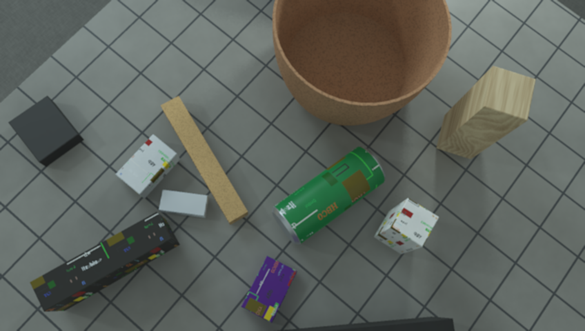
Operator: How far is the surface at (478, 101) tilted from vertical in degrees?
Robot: 0 degrees
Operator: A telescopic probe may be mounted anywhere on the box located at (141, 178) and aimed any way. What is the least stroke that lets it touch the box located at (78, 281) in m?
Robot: 0.036 m
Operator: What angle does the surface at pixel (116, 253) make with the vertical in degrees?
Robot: 90 degrees
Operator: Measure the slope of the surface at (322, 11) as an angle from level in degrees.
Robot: 72 degrees
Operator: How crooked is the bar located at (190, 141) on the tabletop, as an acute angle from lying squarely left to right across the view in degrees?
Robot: 58 degrees
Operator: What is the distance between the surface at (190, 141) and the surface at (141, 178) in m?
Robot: 0.072 m
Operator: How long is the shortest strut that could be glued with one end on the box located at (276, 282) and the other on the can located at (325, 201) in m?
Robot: 0.026 m
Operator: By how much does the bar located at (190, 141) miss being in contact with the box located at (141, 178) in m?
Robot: 0.012 m
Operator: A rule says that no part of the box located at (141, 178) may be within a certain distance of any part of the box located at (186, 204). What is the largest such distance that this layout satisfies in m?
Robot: 0.013 m
